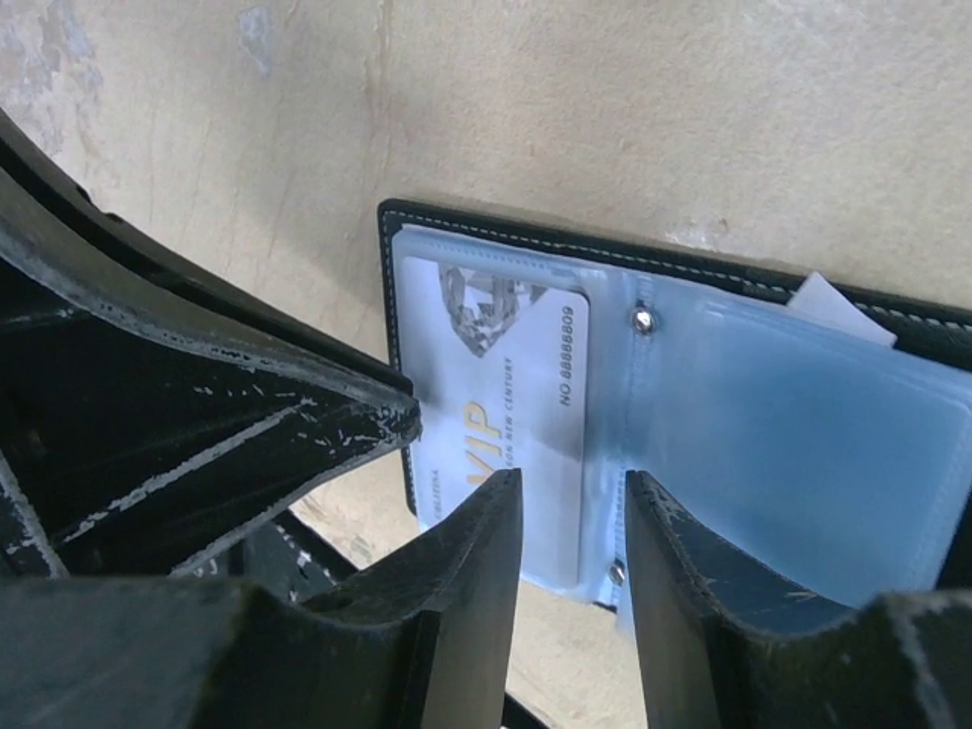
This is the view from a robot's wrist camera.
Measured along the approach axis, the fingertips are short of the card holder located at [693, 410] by 0.8 cm.
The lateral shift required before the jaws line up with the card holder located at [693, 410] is 2.6 cm to the right.
